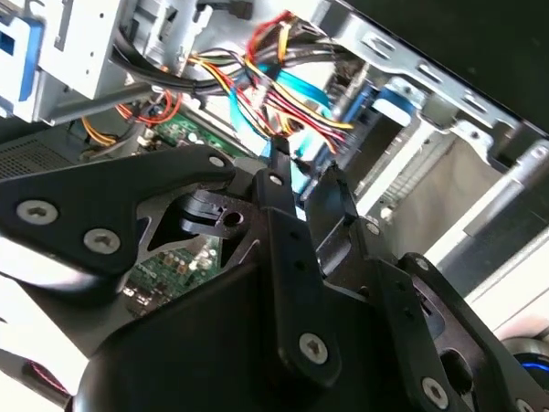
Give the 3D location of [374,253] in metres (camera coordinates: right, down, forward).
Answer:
(0.031, 0.015, 0.111)

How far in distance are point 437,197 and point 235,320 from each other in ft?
0.777

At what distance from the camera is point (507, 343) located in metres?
0.373

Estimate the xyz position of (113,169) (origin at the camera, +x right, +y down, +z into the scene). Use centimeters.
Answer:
(-3.9, -0.9, 8.9)

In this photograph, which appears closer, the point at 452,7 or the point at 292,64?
the point at 452,7

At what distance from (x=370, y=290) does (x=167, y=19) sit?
10.02 inches

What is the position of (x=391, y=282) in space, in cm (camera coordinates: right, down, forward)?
(3.1, 2.0, 9.5)

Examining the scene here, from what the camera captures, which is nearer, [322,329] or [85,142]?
[322,329]

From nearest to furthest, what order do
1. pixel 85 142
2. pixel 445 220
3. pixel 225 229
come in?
pixel 225 229, pixel 445 220, pixel 85 142

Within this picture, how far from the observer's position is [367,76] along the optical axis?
163mm

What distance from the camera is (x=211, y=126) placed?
34.5 cm

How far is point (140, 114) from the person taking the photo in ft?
1.052

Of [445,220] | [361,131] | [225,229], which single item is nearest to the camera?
[225,229]

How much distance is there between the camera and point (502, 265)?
16.2 cm

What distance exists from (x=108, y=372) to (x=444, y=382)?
63 millimetres

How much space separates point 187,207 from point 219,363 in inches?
2.18

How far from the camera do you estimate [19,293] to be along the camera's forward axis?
6.6 centimetres

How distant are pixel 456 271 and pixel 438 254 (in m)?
0.011

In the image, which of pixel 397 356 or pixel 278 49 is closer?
pixel 397 356

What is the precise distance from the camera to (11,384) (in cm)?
32.7

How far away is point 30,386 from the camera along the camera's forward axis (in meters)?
0.327

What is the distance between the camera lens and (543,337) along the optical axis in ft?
1.201

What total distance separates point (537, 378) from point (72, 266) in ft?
1.426
